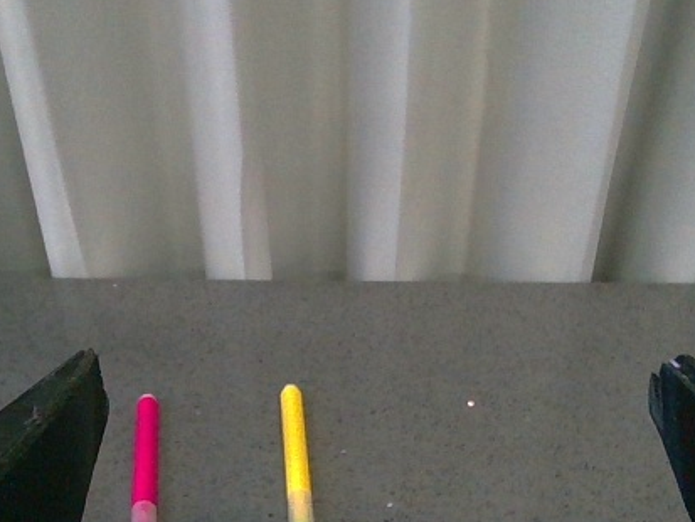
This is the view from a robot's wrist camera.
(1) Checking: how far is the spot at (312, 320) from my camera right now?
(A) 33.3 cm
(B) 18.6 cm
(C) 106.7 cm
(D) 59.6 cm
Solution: D
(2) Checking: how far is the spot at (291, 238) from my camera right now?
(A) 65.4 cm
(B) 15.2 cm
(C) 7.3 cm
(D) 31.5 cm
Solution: A
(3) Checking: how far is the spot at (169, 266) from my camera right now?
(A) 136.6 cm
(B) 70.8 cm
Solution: B
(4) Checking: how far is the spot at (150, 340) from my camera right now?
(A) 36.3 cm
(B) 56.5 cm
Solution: B
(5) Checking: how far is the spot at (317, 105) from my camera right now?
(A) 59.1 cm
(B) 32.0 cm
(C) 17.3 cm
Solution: A
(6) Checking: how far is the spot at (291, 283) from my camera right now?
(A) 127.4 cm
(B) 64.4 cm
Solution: B
